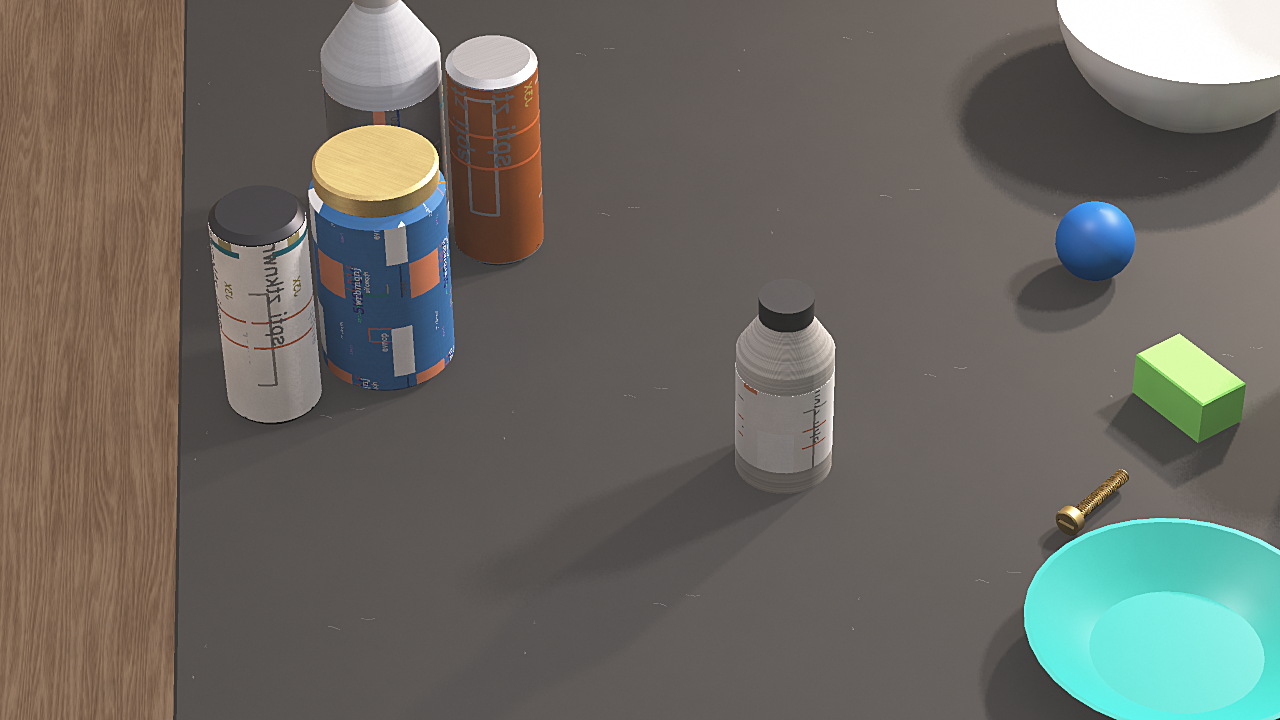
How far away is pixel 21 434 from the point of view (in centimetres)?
301.7

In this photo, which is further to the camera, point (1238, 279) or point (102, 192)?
point (102, 192)

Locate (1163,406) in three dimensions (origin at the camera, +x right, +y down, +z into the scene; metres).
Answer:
(0.293, 0.026, 1.916)

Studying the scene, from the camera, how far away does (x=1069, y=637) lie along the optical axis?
177.1cm

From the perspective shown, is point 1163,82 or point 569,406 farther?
point 1163,82

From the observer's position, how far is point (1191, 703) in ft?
5.709

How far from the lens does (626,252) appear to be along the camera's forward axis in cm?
204.2

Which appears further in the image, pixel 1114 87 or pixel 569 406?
pixel 1114 87

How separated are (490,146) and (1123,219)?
0.371 m

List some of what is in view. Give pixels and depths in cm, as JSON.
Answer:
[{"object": "ball", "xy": [1095, 241], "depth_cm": 198.4}, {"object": "block", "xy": [1188, 388], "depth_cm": 189.4}]

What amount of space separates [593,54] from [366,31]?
0.898 ft

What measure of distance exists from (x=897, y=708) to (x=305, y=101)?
25.27 inches

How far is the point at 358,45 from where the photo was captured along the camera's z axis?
1.964 metres

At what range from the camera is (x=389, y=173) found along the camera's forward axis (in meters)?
1.871

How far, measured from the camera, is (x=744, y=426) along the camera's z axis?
1.858m

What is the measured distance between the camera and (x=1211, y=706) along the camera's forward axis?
1738 millimetres

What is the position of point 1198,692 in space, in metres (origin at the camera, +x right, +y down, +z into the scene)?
(0.285, 0.170, 1.746)

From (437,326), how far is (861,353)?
245mm
